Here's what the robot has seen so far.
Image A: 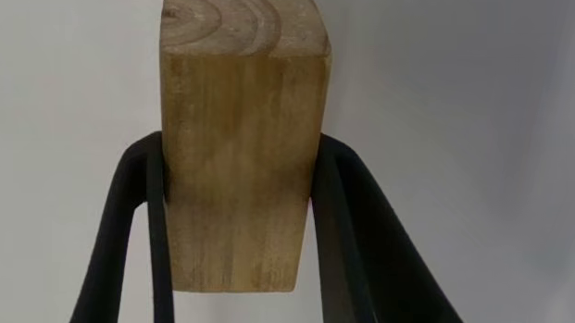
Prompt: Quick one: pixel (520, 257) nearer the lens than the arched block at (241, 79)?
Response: No.

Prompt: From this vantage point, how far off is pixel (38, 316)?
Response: Approx. 218 mm.

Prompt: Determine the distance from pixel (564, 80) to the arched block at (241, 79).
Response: Approx. 91 mm.

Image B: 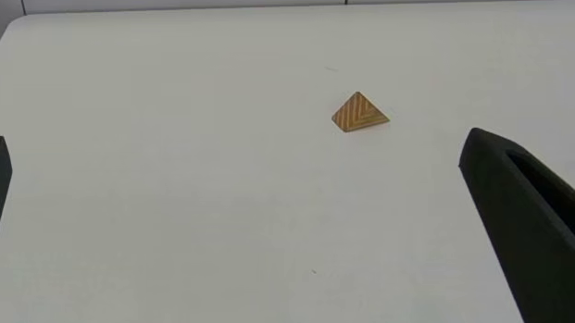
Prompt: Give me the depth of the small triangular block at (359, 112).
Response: Approx. 556 mm.

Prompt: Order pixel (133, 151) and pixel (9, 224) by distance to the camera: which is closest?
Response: Pixel (9, 224).

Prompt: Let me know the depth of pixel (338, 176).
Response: Approx. 501 mm.

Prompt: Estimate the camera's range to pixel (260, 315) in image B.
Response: Approx. 388 mm.

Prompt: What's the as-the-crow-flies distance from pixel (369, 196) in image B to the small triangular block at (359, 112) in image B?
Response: Approx. 103 mm.

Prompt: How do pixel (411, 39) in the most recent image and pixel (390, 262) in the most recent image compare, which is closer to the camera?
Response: Pixel (390, 262) in the most recent image.

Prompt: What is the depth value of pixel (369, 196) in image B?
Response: Approx. 483 mm.

